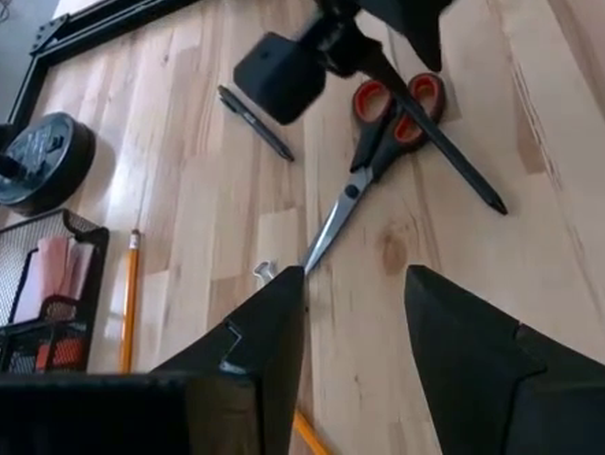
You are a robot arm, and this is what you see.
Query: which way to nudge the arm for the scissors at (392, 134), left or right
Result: Hmm, right.
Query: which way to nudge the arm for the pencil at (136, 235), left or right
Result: Hmm, left.
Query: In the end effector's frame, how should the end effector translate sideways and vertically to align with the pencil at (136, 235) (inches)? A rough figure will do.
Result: It's 7 inches to the left and 4 inches down in the gripper's frame.
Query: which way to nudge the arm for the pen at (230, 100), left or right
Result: Hmm, left.
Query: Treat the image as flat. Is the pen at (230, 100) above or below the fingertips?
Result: The pen at (230, 100) appears above the fingertips in the image.
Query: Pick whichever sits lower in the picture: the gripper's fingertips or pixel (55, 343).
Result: In the picture, pixel (55, 343) appears lower than the gripper's fingertips.
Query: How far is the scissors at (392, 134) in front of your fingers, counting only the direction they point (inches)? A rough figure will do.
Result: About 10 inches, forward only.
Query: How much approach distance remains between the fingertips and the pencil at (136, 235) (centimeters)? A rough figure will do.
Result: 29 centimeters more.
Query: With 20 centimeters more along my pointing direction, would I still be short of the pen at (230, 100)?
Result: Yep.
